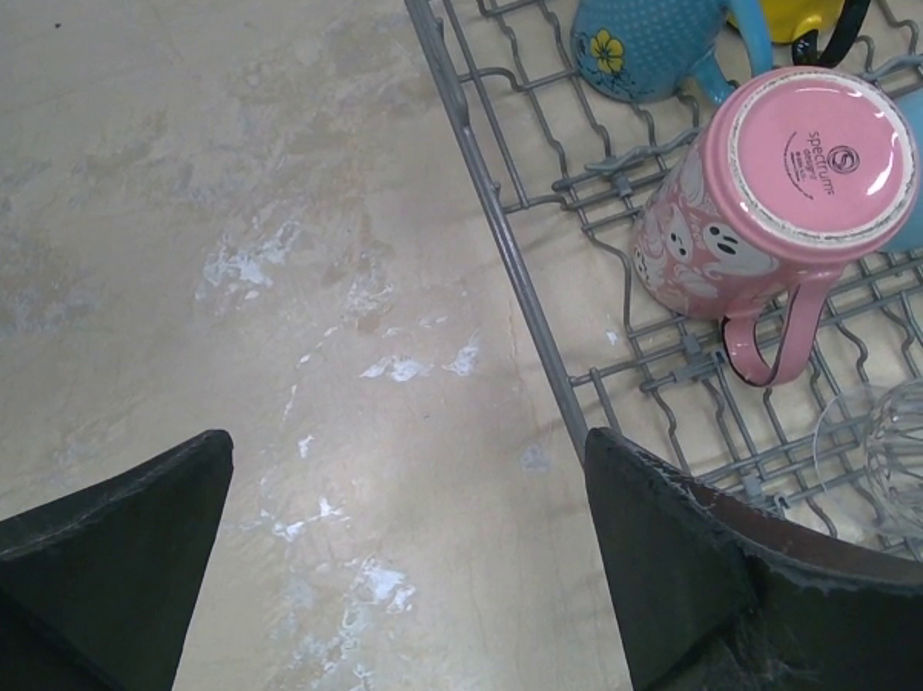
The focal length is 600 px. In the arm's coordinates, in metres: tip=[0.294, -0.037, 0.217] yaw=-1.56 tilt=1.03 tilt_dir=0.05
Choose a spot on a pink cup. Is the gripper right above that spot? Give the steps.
Pink cup: at (797, 180)
Going straight down, the gripper lands at: (448, 455)
Offset right in the image ≈ 0.148 m
Offset up in the image ≈ 0.105 m
Image right, in the arm's axes = (cos(yaw), sin(yaw)) = (cos(-1.56), sin(-1.56)) = (0.011, -1.000)
Image up, in the arm's axes = (-sin(yaw), cos(yaw)) = (1.000, 0.011)
Move = offset right × image right + offset up × image up = 0.148 × (0.011, -1.000) + 0.105 × (1.000, 0.011) = (0.107, -0.147) m
Goal = tip + move = (0.294, -0.037) + (0.107, -0.147) = (0.401, -0.184) m
Length of the move = √(0.107² + (-0.147)²) = 0.182 m
Lined up (within 0.02 m)? 0.182 ≥ 0.02, so no
